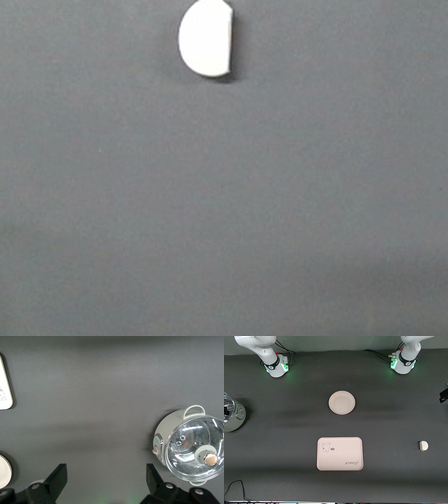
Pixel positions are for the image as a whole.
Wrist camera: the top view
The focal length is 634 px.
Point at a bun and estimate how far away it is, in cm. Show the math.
Position in the image: (206, 34)
Endpoints: (178, 34), (233, 38)
Size in the image = √((233 - 178)² + (38 - 34)²) = 55 px
Physical size ≈ 4.6 cm
Distance = focal length · physical size / size in the image = 634 · 4.6 / 55 = 53.0 cm
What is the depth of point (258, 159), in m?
0.565
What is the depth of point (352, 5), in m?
0.541
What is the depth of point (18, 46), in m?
0.548
